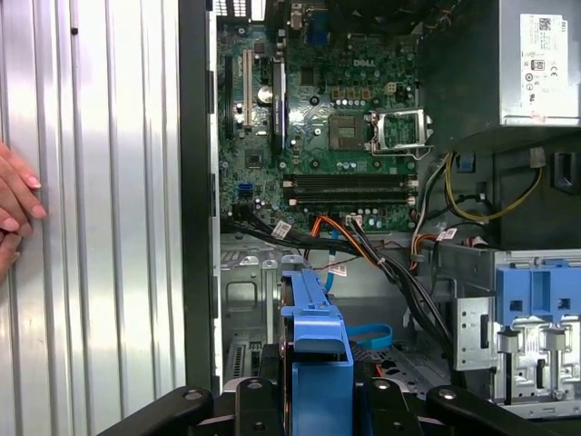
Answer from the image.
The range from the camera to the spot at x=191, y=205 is 261 millimetres.
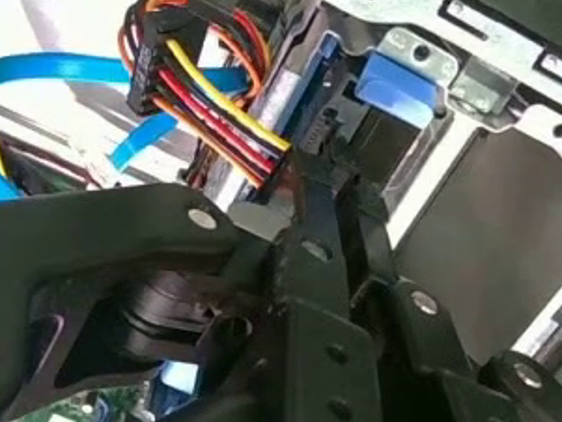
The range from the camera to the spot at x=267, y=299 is 109 millimetres.
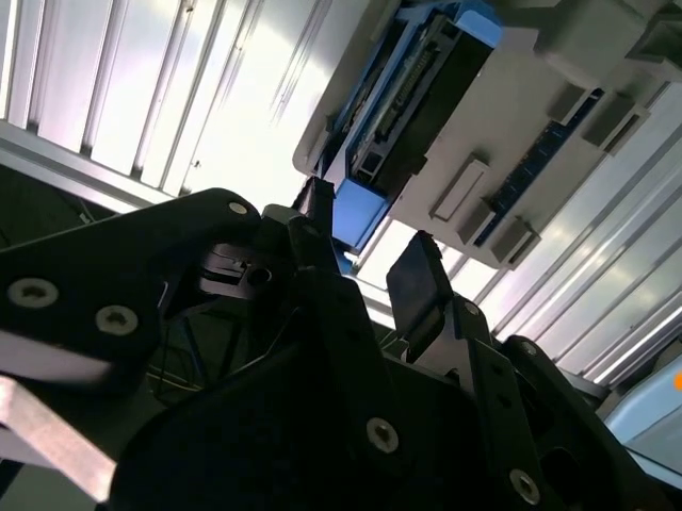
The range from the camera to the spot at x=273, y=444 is 66 millimetres.
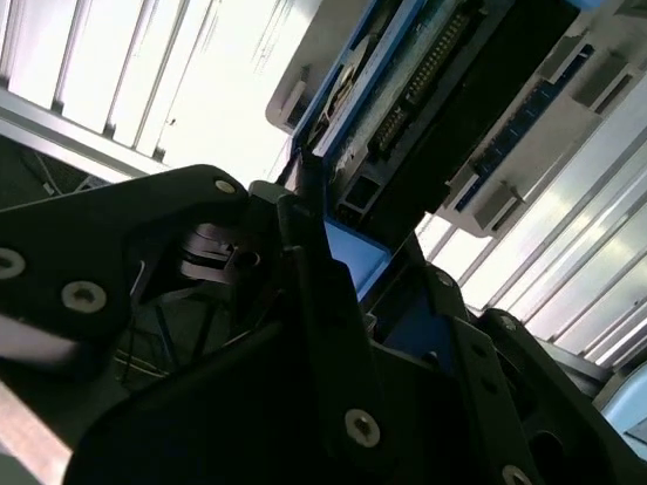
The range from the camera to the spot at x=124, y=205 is 90 millimetres.
